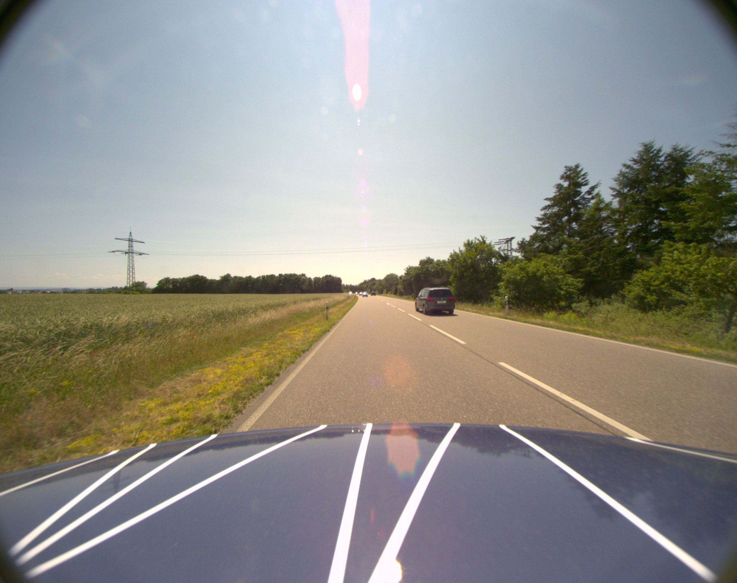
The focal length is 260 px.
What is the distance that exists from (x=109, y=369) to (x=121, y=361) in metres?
1.44

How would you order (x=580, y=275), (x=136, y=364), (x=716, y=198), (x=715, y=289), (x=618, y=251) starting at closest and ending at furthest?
(x=136, y=364) → (x=715, y=289) → (x=716, y=198) → (x=618, y=251) → (x=580, y=275)

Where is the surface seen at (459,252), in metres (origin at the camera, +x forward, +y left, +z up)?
(29.00, -10.09, 4.62)

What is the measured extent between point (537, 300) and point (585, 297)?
917 centimetres

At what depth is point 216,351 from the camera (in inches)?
305

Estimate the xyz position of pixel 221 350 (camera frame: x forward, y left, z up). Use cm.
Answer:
(754, 432, -164)

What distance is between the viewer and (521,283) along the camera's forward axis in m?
17.9

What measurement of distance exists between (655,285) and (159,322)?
2338 centimetres

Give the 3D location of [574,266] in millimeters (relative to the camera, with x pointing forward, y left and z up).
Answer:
(22966, -18178, 2498)

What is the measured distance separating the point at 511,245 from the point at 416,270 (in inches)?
602

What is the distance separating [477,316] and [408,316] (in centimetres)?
414

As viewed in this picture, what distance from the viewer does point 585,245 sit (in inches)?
913

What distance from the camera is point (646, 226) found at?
756 inches

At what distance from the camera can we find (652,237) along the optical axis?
18.0 meters

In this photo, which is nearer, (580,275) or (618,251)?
(618,251)

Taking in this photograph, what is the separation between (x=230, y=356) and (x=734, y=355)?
13.9m

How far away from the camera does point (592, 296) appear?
68.8ft

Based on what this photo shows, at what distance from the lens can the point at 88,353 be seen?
656 cm

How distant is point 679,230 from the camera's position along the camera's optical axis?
15185 millimetres

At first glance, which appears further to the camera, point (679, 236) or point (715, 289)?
point (679, 236)

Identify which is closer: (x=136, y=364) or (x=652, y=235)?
(x=136, y=364)

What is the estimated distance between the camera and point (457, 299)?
13450 millimetres

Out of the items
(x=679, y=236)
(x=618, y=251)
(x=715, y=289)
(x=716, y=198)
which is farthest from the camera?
(x=618, y=251)
